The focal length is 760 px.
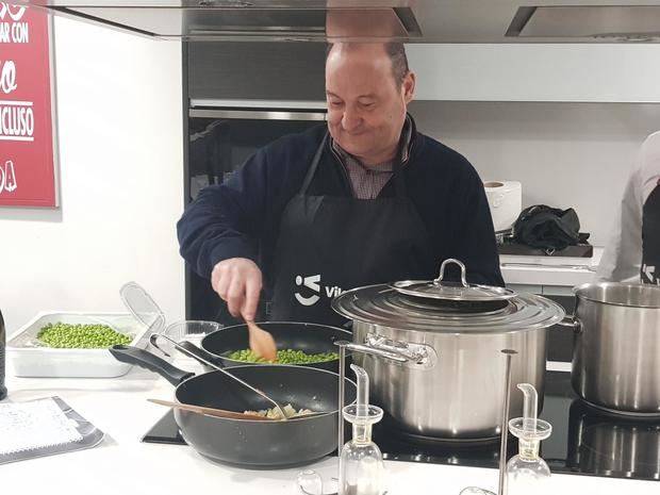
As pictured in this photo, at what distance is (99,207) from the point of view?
2.96 meters

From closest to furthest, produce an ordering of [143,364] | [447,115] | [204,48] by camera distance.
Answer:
[143,364]
[204,48]
[447,115]

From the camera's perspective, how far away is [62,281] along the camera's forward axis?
3.05 m

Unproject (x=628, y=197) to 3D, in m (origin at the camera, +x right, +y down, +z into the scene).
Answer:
(0.82, -0.14, 2.10)

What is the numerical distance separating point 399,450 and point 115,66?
218 centimetres

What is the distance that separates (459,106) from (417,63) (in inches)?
17.8

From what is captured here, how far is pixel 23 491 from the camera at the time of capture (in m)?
1.00

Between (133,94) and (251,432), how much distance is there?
2.12 metres

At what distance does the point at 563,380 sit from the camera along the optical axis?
1482 mm

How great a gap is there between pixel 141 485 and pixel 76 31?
7.39 ft

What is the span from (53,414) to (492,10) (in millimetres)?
922

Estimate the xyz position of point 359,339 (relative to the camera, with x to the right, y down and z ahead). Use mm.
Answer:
(45, 141, 1172)

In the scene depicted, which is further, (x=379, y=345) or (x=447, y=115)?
(x=447, y=115)

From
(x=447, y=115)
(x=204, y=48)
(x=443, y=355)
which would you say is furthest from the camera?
(x=447, y=115)

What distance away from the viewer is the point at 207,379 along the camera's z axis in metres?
1.21

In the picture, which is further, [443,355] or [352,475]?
[443,355]

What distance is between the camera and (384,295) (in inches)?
51.1

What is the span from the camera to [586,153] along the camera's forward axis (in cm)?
306

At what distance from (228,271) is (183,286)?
1614mm

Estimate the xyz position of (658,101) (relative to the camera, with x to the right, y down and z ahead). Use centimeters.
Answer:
(114, -51, 265)

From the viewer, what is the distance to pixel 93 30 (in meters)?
2.83

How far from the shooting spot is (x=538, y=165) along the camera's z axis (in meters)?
3.08

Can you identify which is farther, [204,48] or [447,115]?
[447,115]
